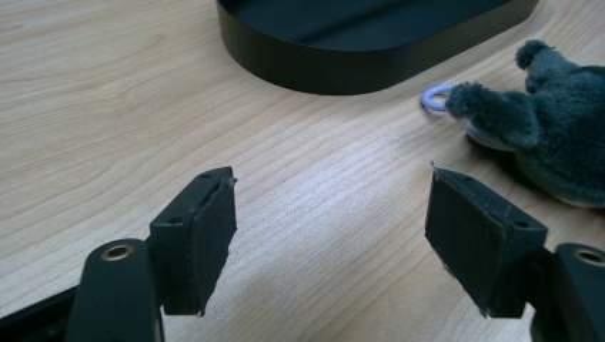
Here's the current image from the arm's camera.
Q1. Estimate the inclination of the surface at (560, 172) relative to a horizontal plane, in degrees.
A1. 79

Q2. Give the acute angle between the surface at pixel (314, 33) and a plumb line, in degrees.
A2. 89

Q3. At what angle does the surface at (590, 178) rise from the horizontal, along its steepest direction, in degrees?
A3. 67

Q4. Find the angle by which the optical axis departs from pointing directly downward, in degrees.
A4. 35

